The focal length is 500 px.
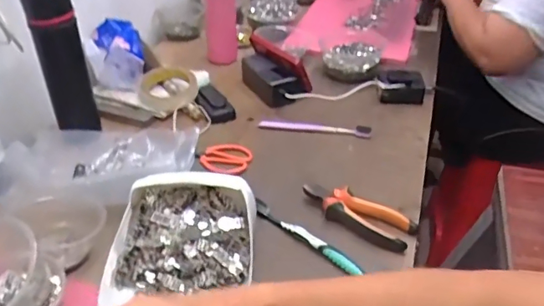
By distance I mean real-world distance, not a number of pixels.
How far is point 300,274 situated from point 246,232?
3.62 inches

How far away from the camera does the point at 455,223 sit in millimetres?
1454

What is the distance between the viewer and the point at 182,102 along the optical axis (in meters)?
0.849

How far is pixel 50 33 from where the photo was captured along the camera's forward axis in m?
0.707

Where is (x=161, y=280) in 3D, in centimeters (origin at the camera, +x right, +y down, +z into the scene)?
(-11.6, 13.4, 52.2)

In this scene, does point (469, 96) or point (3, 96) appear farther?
point (469, 96)

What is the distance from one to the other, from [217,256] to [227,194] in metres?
0.082

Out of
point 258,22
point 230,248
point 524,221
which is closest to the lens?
point 230,248

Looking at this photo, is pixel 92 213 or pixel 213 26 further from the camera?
pixel 213 26

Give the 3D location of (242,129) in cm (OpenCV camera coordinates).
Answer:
(-5.0, -4.0, 84.1)

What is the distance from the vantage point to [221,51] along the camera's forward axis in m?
1.056

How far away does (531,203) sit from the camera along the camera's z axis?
0.716 meters

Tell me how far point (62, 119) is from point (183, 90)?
21.5 cm

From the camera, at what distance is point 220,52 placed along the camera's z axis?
1058 mm

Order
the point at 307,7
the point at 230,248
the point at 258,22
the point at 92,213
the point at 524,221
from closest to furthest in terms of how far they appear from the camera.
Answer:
the point at 230,248 → the point at 92,213 → the point at 524,221 → the point at 258,22 → the point at 307,7

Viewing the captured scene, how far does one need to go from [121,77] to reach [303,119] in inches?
13.03

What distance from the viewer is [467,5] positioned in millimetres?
1068

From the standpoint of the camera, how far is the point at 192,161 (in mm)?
747

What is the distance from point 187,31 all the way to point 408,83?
543mm

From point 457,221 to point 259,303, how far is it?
1226 mm

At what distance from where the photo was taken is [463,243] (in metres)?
0.873

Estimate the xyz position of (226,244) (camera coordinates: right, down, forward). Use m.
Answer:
(-0.050, 0.099, 0.541)

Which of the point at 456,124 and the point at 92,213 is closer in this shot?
the point at 92,213
